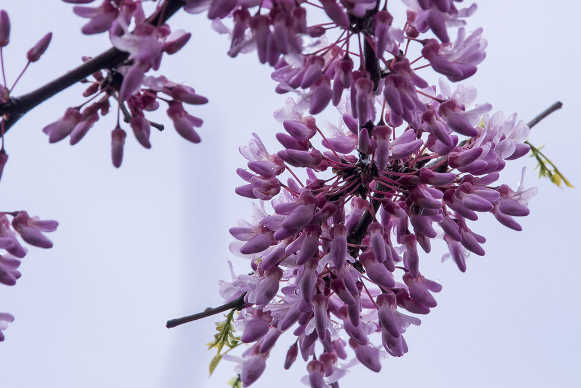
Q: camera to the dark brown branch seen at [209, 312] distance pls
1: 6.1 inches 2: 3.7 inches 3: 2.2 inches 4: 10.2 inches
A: 4
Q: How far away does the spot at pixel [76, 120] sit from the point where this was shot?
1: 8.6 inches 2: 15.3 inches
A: 1
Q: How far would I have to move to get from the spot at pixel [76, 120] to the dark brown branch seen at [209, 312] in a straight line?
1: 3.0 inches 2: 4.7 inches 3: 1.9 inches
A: 1
